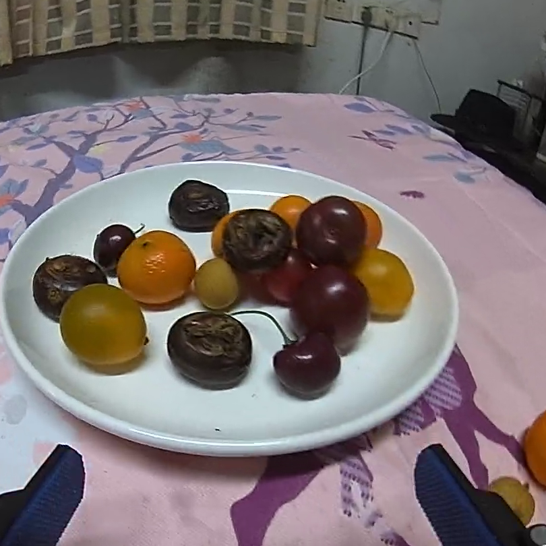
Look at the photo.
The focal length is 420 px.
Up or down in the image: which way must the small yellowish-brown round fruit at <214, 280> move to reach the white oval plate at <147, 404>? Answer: down
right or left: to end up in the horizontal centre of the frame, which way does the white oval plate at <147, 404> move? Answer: right
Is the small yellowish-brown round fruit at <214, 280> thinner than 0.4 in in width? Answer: no
